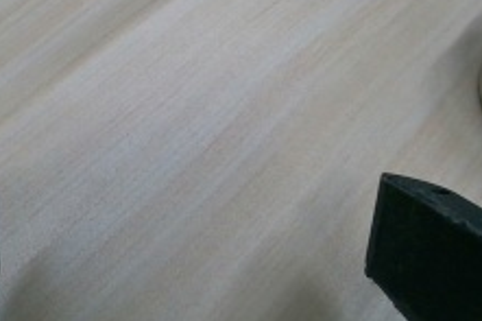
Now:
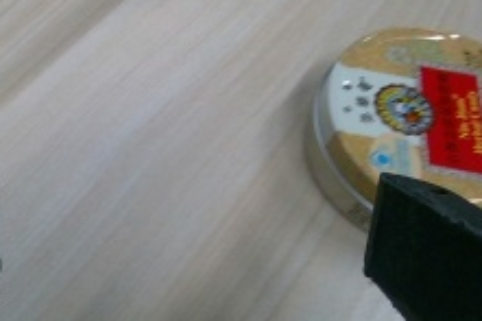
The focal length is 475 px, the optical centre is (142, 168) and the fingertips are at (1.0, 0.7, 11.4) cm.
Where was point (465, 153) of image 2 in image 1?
out of view
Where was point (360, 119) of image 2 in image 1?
out of view
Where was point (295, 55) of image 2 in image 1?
[459, 1]
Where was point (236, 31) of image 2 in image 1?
out of view
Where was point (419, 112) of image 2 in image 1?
out of view
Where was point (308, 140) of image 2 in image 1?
out of view
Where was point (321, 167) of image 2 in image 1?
out of view
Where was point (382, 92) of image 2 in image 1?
out of view
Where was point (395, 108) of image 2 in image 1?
out of view
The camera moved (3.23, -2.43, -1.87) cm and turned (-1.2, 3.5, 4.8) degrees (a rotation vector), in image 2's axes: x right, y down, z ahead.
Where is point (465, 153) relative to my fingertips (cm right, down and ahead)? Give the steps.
Same point in image 1: out of view, so can't triangulate
Estimated depth ~ 13.4 cm
Right of the camera = (x - centre x) * depth / focal length = (465 - 142) * 13.4 / 475 = 9.1 cm
Down from the camera = (y - centre y) * depth / focal length = (153 - 168) * 13.4 / 475 = -0.4 cm
From the fingertips = (right, down, depth) - fingertips = (9.1, -0.4, 13.4) - (1.0, 0.7, 11.4) = (8.1, -1.1, 2.0) cm
Between the fingers? no
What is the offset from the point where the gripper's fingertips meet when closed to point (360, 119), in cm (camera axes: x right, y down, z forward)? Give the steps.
Same point in image 1: out of view, so can't triangulate
Estimated depth ~ 13.8 cm
Right of the camera = (x - centre x) * depth / focal length = (360 - 142) * 13.8 / 475 = 6.3 cm
Down from the camera = (y - centre y) * depth / focal length = (119 - 168) * 13.8 / 475 = -1.4 cm
From the fingertips = (right, down, depth) - fingertips = (6.3, -1.4, 13.8) - (1.0, 0.7, 11.4) = (5.3, -2.1, 2.4) cm
Between the fingers? no
